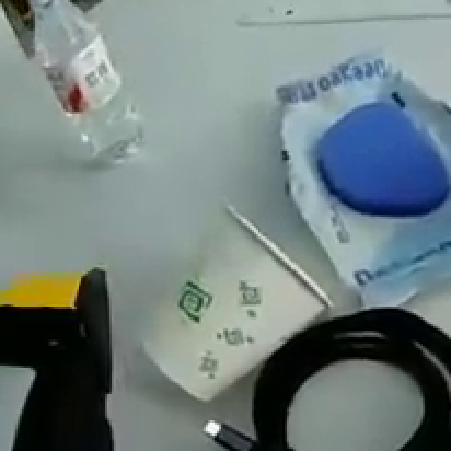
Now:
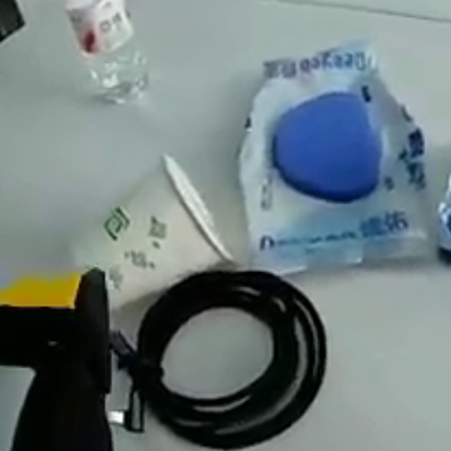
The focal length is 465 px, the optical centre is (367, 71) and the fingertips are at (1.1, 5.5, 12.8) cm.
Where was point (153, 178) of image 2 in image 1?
[223, 237]
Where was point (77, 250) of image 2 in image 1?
[153, 346]
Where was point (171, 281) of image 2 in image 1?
[273, 349]
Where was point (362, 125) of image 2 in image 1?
[410, 131]
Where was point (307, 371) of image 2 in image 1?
out of view
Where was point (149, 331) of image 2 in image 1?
[263, 412]
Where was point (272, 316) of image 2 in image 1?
[404, 356]
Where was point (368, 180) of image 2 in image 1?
[441, 185]
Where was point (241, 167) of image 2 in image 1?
[298, 204]
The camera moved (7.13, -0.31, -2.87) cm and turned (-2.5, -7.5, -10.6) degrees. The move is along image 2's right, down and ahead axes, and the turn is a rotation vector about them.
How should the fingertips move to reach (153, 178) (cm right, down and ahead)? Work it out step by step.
In image 1: (223, 237)
Lens distortion: too large to triangulate
Depth ≈ 24.4 cm
Right of the camera ≈ -12.5 cm
Down from the camera ≈ 6.3 cm
Offset = (right, down, depth) − fingertips = (-12.5, 6.3, 24.4) − (1.1, 5.5, 12.8) = (-13.6, 0.8, 11.6) cm
Would closing now pinch that exact spot? no
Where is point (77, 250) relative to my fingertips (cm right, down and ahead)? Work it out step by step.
In image 1: (153, 346)
Lens distortion: too large to triangulate
Depth ≈ 22.0 cm
Right of the camera ≈ -17.1 cm
Down from the camera ≈ 10.6 cm
Offset = (right, down, depth) − fingertips = (-17.1, 10.6, 22.0) − (1.1, 5.5, 12.8) = (-18.2, 5.1, 9.2) cm
Would closing now pinch that exact spot? no
